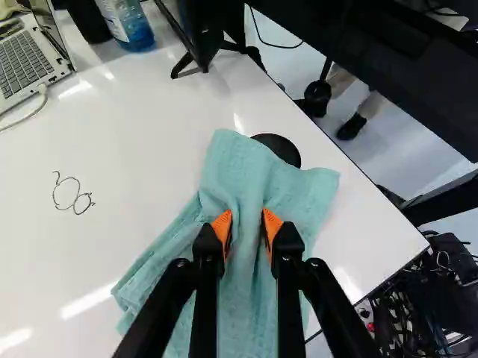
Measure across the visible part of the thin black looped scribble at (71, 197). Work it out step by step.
True size ≈ 4.1 cm
Endpoints: (68, 209), (76, 179)
Size in the image = √((76 − 68)² + (209 − 179)²) = 31 px
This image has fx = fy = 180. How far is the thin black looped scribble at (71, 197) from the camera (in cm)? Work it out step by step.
Depth = focal length × true size ÷ size in the image = 180 × 4.1 ÷ 31 = 23.8 cm
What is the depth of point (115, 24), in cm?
32.4
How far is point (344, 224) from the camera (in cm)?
20.6
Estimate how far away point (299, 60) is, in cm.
158.3
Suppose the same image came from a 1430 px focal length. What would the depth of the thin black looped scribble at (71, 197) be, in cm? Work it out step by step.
Depth = focal length × true size ÷ size in the image = 1430 × 4.1 ÷ 31 = 189.1 cm
